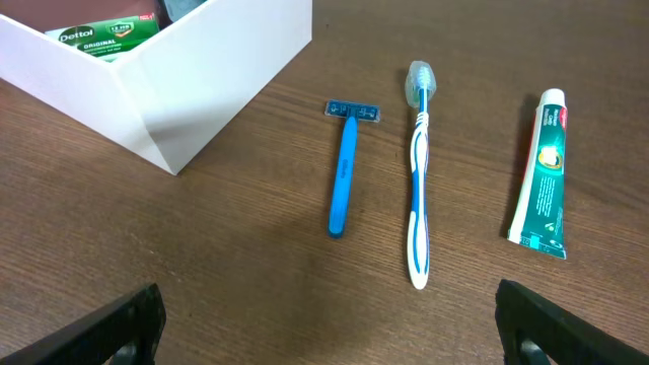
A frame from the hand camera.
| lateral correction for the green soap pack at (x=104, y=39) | Left |
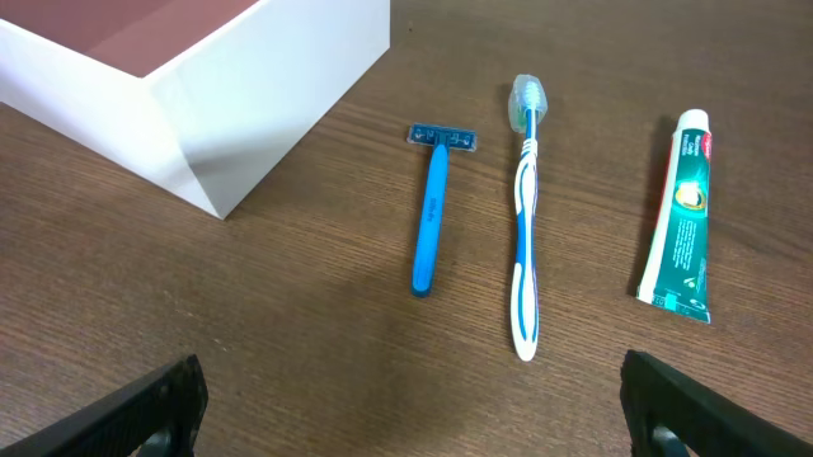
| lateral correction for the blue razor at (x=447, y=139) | Right |
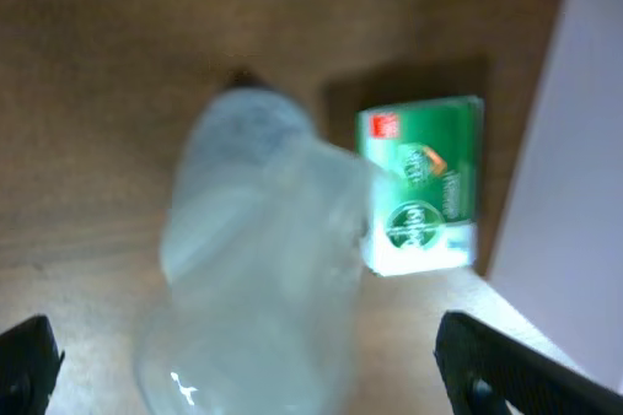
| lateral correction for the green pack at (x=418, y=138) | Right |
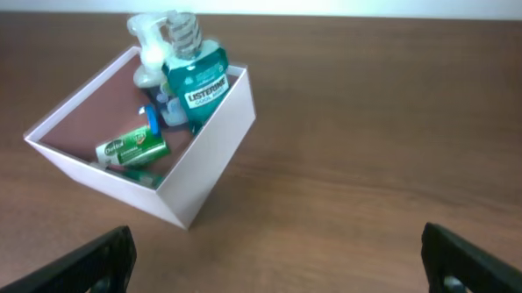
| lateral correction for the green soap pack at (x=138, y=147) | Left |
